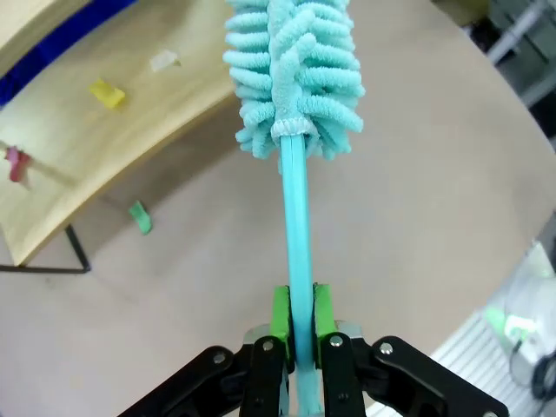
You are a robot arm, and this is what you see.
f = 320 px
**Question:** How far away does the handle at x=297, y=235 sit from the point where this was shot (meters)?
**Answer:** The z-distance from the camera to the handle at x=297, y=235 is 0.130m.

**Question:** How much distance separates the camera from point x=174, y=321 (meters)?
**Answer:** In this image, the depth of point x=174, y=321 is roughly 0.394m.

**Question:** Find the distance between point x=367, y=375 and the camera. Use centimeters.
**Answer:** Relative to the camera, point x=367, y=375 sits at a depth of 10.2cm.

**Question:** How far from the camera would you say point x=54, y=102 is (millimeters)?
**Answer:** The distance between the lens and point x=54, y=102 is 271mm.

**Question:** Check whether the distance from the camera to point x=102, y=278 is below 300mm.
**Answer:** no

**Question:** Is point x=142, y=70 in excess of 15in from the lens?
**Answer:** no

